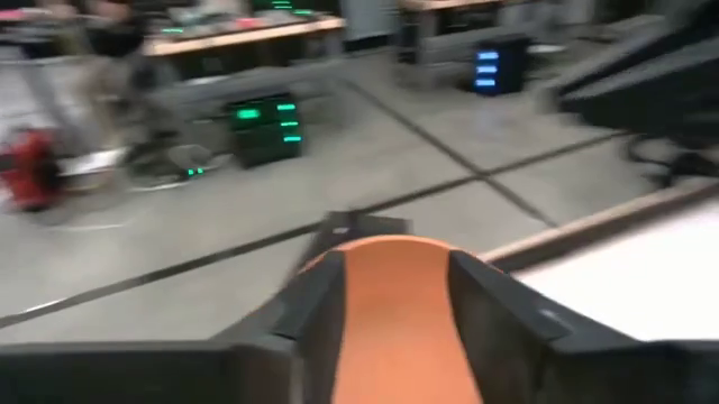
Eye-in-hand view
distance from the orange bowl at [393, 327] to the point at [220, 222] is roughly 1.9 m
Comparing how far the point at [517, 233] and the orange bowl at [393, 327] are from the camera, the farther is the point at [517, 233].
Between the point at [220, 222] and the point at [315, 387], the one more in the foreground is the point at [315, 387].
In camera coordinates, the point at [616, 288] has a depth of 0.4 m.
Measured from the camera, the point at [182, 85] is 2.3 m away.
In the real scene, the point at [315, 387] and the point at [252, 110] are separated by 2.5 m, point to point.
